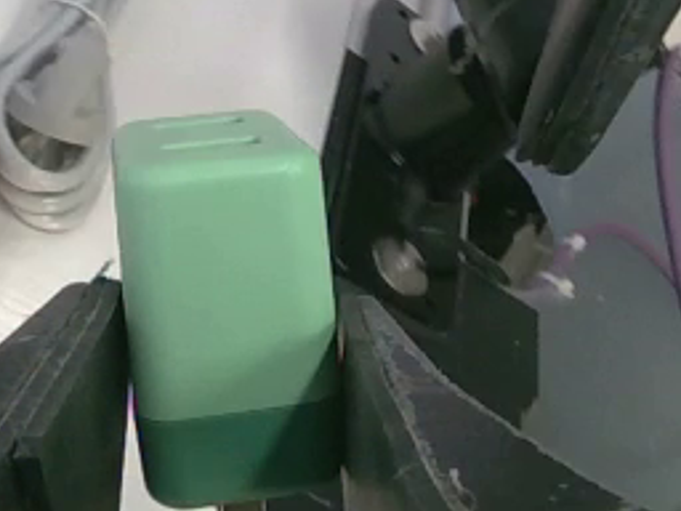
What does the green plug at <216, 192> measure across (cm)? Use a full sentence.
The true width of the green plug at <216, 192> is 2.5 cm.
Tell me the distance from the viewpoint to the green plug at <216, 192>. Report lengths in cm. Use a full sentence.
From where the picture was taken, the green plug at <216, 192> is about 12.5 cm away.
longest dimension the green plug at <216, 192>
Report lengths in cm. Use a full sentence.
The physical length of the green plug at <216, 192> comes to roughly 5.1 cm.
